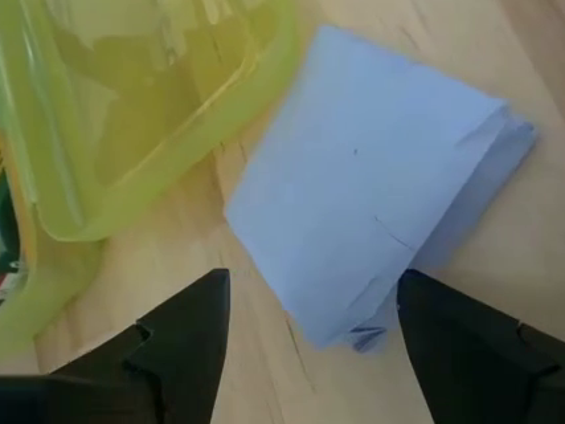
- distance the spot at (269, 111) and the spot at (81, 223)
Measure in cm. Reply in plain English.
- It comes to 10.1 centimeters.
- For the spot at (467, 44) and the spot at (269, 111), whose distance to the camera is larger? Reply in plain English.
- The spot at (269, 111) is further away.
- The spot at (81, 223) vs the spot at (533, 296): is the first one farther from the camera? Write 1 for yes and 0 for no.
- 1
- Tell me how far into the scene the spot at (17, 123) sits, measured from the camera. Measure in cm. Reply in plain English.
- The spot at (17, 123) sits about 20.7 centimeters away.
